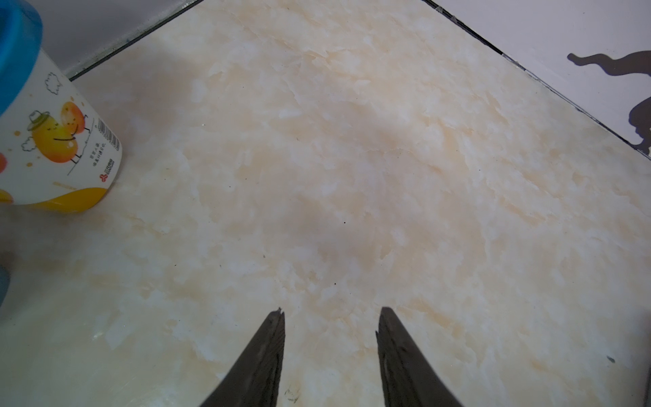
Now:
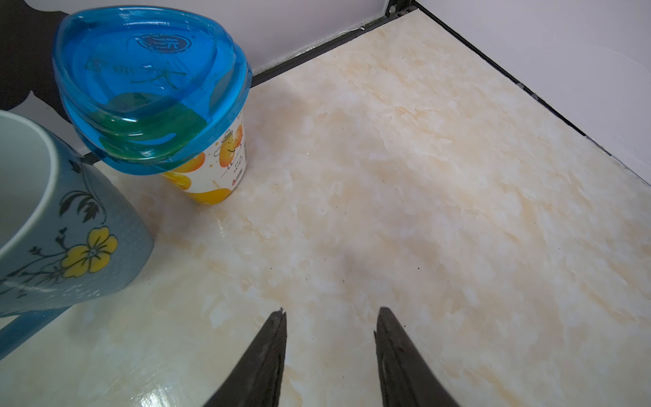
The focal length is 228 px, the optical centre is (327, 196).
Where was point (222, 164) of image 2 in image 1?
[55, 159]
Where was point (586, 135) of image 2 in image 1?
[502, 53]
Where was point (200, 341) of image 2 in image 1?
[98, 368]
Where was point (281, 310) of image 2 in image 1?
[195, 307]
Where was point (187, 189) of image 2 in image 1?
[14, 202]
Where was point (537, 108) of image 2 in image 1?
[455, 30]
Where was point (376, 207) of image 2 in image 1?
[292, 169]
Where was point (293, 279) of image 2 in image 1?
[204, 270]
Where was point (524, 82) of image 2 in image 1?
[441, 5]
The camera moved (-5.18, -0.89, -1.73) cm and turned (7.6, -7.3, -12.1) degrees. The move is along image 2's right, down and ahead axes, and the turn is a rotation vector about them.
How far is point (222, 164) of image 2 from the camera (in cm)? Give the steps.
In image 1: (55, 159)
Lens distortion: small
Corrected for the turn = (55, 159) rotated by (-7.6, 7.3, 12.1) degrees = (130, 147)
Parallax in x = 130 − 222 = -92 px
Pixels from centre = 130 − 327 = -197 px
Depth = (focal length × move right − pixels from centre × move ahead) ÷ parallax = (228 × (-5.18) − (-197) × (-1.73)) ÷ (-92) = (-1181.04 − 340.81) ÷ (-92) = -1521.85 ÷ (-92) = 16.5 cm
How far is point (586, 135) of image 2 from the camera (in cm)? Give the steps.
In image 1: (502, 53)
Lens distortion: small, but non-square pixels can throw off triangulation
Depth by eye ≈ 35.6 cm
